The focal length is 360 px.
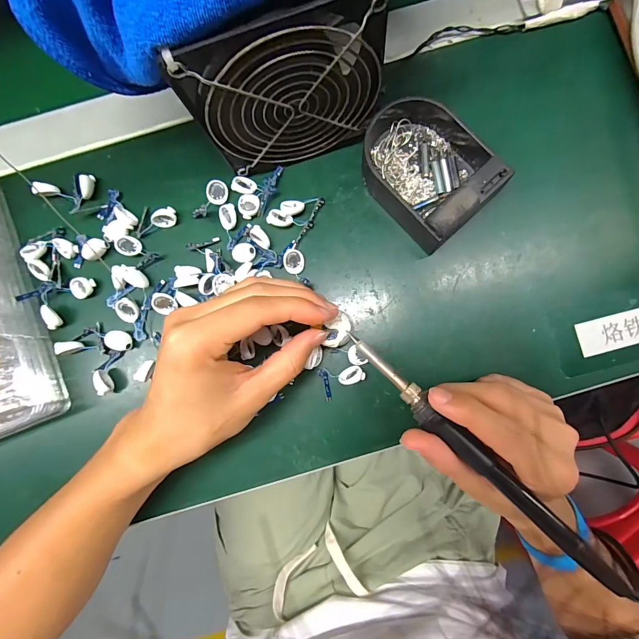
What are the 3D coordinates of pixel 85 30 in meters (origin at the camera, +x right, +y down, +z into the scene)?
(-0.123, -0.152, 0.199)

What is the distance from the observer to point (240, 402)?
220 millimetres

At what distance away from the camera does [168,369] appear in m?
0.20

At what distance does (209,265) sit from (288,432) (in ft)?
0.46

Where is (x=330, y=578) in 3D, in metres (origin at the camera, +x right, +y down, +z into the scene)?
(0.014, 0.287, 0.398)

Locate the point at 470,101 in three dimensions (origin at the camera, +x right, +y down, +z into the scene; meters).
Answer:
(0.125, -0.179, 0.284)

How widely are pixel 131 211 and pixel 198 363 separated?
17.4 cm

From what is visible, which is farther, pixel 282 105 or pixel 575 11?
pixel 575 11

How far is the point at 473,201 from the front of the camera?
23.9cm

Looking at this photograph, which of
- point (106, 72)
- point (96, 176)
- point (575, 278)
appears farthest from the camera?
point (96, 176)

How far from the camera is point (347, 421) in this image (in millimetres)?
274

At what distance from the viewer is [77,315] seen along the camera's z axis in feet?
0.99

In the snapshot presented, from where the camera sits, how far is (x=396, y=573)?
388 millimetres

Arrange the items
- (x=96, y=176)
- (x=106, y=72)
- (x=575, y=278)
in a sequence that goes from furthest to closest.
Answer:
(x=96, y=176) → (x=575, y=278) → (x=106, y=72)

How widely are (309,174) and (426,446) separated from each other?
22.0cm

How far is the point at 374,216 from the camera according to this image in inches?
11.08

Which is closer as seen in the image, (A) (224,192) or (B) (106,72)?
(B) (106,72)

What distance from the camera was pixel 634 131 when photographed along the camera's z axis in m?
0.27

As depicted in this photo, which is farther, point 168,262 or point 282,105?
point 168,262

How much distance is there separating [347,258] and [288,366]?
0.10 metres

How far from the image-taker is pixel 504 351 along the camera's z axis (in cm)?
26.7

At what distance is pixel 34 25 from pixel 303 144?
0.15m

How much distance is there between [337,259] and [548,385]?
187 mm
